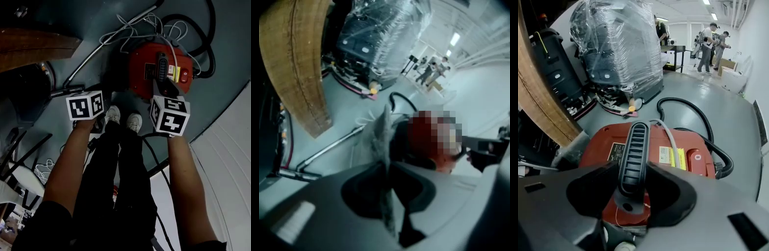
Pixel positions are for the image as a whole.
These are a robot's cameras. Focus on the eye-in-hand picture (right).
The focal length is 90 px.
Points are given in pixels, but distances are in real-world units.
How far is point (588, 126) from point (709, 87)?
176.2cm

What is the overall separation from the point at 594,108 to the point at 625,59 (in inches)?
28.76

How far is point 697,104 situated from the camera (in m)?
0.88

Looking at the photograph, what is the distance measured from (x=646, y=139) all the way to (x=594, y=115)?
3.137 ft

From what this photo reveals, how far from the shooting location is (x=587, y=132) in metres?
0.73

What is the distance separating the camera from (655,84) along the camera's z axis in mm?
903

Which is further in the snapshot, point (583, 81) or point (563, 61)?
point (583, 81)

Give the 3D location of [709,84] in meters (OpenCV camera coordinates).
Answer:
(1.153, -0.678, 1.239)

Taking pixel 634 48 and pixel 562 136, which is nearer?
pixel 562 136

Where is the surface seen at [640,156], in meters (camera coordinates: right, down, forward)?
(-0.003, 0.040, 0.109)

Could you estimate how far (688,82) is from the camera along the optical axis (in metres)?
1.27

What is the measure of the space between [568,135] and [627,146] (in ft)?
1.59

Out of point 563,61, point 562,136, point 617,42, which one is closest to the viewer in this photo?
point 562,136

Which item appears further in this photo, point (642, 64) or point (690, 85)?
point (690, 85)

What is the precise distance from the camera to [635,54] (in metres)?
0.53

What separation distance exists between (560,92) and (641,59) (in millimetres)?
856

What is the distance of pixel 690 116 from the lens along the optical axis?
0.78m

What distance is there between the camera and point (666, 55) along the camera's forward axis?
1043 mm

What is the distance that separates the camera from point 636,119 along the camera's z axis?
31.51 inches

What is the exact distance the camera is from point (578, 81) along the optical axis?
0.74 m

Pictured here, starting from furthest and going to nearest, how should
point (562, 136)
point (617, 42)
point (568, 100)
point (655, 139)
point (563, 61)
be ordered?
point (568, 100)
point (563, 61)
point (617, 42)
point (562, 136)
point (655, 139)

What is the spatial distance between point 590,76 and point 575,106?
0.40 meters

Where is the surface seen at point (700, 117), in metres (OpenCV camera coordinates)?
(0.547, -0.069, 0.764)
